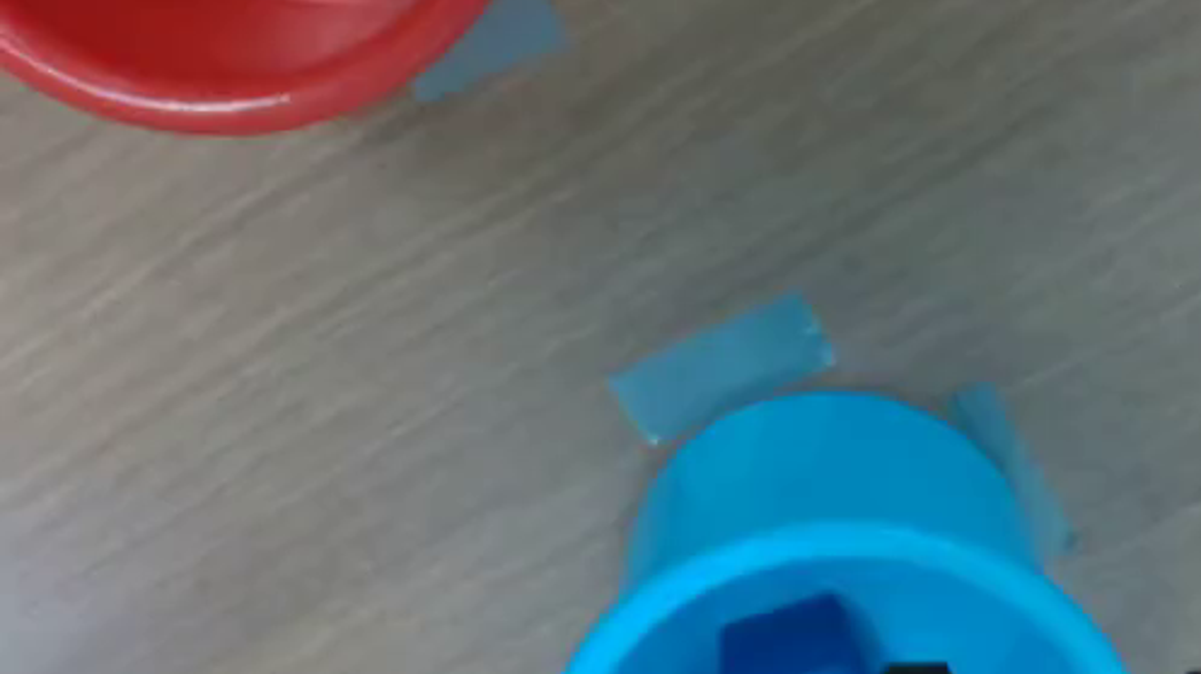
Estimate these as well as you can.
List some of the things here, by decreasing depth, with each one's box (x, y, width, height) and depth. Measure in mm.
- blue tape piece: [950, 384, 128, 174]; 303 mm
- blue tape piece: [609, 295, 225, 150]; 299 mm

